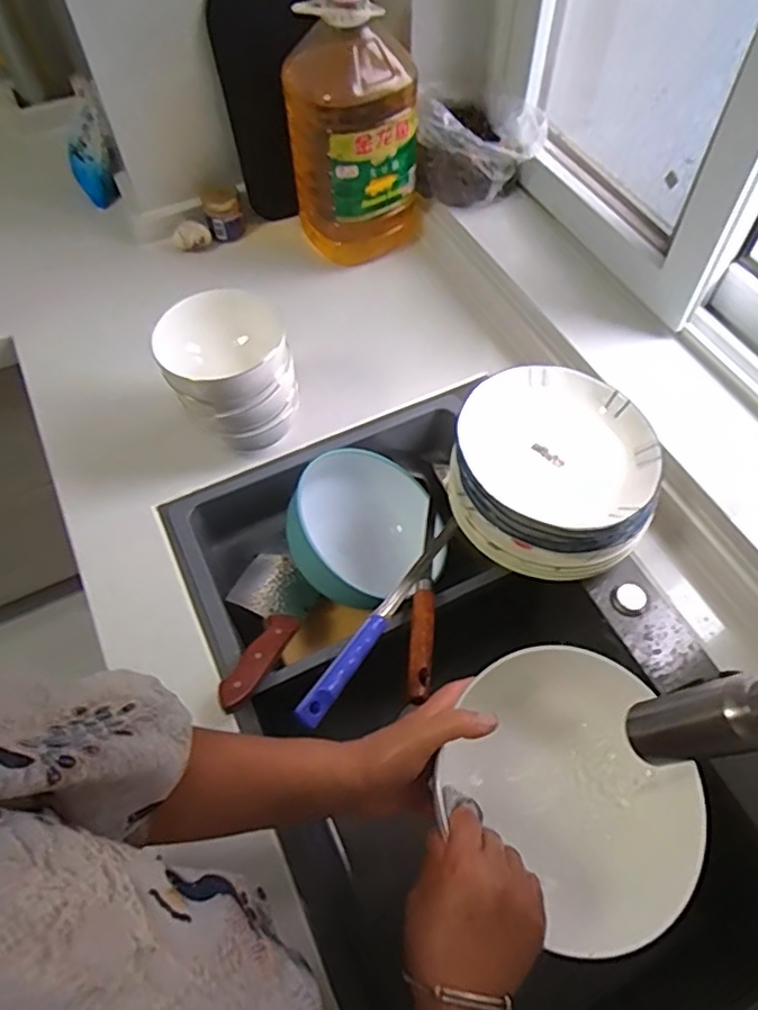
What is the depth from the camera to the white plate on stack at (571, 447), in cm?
64.8
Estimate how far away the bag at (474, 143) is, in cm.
89.1
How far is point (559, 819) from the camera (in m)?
0.492
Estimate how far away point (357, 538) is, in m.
0.664
